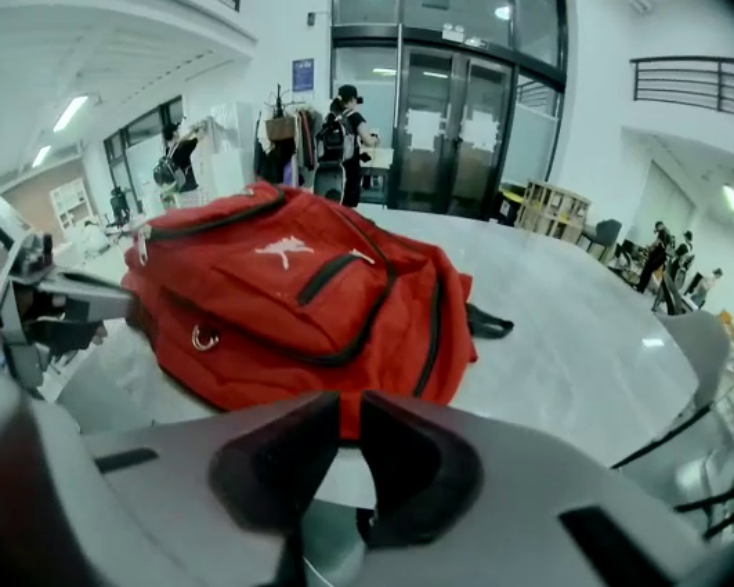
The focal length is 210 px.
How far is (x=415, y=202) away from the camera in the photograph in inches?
125.29

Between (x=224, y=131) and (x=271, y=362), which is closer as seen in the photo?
(x=271, y=362)

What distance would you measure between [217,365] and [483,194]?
3835mm

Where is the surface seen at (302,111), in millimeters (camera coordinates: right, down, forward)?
(-745, -2208, 1948)

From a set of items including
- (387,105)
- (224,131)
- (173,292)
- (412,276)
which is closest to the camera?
(173,292)

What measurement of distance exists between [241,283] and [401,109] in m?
3.396

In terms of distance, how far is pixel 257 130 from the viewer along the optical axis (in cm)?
192.4

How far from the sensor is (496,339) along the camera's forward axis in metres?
0.245

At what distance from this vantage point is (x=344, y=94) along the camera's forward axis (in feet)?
4.459

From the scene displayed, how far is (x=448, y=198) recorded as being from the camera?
3083mm

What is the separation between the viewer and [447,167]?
2.792m

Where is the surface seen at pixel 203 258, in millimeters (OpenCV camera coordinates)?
(-168, -35, 178)

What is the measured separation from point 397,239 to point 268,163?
8.815 ft

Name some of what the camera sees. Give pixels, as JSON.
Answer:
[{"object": "metal ring", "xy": [201, 339]}]

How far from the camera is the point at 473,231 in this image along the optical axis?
21.63 inches

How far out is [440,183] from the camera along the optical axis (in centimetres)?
295.0

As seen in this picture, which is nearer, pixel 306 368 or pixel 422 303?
pixel 306 368

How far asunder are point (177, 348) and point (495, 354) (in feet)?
1.182
